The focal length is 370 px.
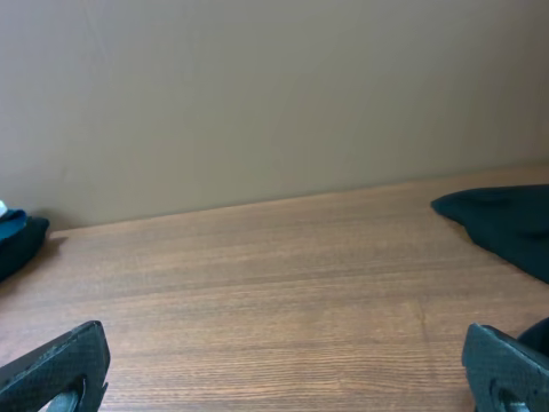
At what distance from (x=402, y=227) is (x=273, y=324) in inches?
8.76

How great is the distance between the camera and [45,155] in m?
0.658

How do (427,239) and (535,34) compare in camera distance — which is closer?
(427,239)

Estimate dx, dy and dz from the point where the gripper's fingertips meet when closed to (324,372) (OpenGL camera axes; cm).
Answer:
(3.7, -10.5, -21.4)

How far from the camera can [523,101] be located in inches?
20.83

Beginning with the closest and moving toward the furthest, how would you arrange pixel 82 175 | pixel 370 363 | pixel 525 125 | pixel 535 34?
1. pixel 370 363
2. pixel 535 34
3. pixel 525 125
4. pixel 82 175

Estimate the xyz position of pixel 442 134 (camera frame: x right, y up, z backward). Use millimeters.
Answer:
(263, 112, -566)

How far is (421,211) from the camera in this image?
510 mm

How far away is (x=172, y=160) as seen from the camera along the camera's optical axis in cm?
63.7

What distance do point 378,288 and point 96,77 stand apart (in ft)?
1.689

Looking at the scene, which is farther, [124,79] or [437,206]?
[124,79]

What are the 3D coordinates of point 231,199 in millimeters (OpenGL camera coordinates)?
(-75, 11, -663)

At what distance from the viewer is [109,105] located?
0.600m

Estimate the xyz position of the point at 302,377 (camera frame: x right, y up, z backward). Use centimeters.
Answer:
(2.4, -14.3, -30.9)

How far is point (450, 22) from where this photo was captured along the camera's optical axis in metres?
0.491

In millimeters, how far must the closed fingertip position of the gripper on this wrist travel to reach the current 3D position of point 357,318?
282

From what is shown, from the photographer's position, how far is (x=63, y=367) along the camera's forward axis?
78mm

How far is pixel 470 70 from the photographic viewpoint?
20.37 inches

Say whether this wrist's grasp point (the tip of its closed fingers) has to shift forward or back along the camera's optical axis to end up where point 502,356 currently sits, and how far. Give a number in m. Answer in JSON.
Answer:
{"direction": "back", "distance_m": 0.018}

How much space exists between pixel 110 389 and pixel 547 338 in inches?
14.71

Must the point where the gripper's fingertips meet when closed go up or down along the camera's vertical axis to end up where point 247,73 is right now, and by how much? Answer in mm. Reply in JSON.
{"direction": "up", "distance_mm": 231}

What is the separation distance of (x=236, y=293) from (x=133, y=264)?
197 millimetres

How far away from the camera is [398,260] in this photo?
16.64 inches

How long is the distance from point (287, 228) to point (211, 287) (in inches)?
5.89

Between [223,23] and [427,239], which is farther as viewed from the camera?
[223,23]

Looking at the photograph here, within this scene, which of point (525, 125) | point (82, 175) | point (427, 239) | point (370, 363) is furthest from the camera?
point (82, 175)

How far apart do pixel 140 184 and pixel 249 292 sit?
34.3 cm
